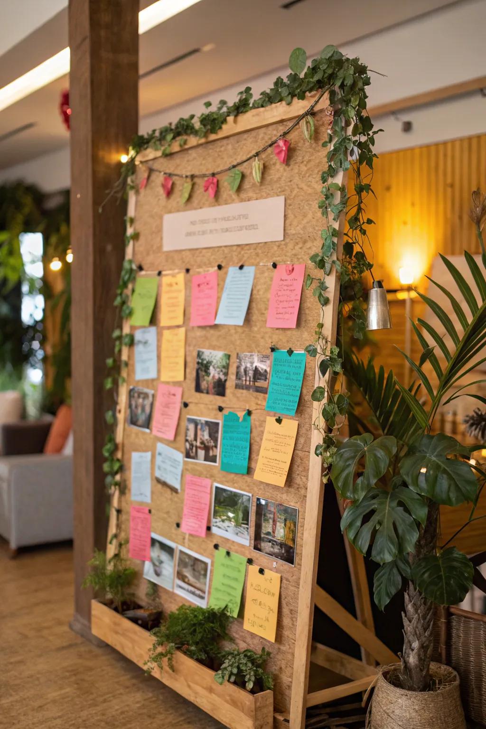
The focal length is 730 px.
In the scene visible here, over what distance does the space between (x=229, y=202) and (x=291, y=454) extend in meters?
1.01

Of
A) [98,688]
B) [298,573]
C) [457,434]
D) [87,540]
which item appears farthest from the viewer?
[457,434]

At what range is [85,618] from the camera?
11.6ft

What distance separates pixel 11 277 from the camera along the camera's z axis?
7.57 meters

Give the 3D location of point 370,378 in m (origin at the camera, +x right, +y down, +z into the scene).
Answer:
(0.47, 0.05, 2.70)

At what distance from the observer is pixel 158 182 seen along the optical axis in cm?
327

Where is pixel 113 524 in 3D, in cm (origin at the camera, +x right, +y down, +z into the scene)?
(-61, 76, 345)

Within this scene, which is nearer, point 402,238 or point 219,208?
point 219,208

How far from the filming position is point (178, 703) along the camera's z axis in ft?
9.50

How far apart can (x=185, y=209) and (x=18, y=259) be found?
503 cm

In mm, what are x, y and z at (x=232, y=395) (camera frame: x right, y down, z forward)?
(-41, 117, 2783)

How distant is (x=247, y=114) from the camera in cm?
272

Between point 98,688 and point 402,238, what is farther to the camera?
point 402,238

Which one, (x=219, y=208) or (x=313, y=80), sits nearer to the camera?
(x=313, y=80)

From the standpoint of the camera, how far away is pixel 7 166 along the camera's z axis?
891 cm

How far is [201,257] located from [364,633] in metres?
1.61

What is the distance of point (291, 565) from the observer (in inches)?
97.1

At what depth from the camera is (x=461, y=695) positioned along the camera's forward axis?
263cm

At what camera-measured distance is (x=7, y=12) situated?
14.6 feet

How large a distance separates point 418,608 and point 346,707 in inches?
29.7

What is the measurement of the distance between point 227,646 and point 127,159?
2.19m

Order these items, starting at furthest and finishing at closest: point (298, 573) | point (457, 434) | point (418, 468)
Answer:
point (457, 434) → point (298, 573) → point (418, 468)

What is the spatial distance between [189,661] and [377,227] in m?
3.51
